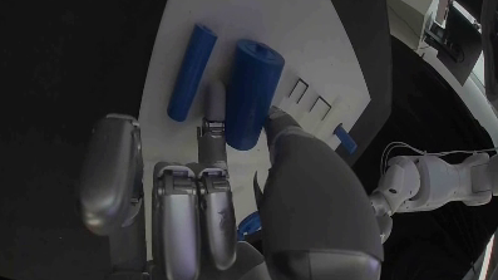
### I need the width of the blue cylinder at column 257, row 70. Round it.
Somewhere near 3 cm.

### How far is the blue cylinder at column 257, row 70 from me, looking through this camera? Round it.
It's about 10 cm away.

